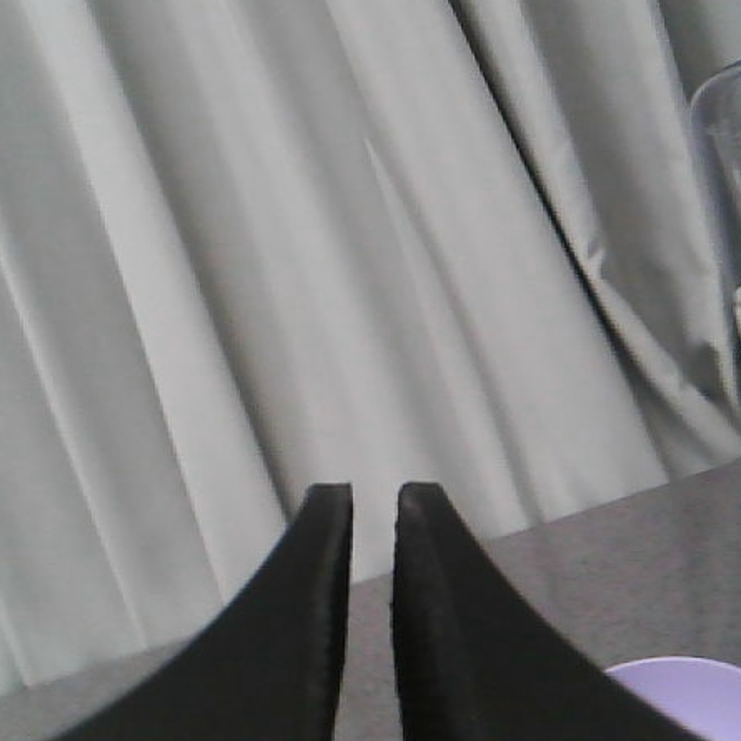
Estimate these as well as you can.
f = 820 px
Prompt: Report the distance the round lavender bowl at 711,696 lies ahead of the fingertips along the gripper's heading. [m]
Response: 0.241 metres

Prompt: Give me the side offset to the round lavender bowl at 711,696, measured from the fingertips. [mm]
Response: right by 182 millimetres

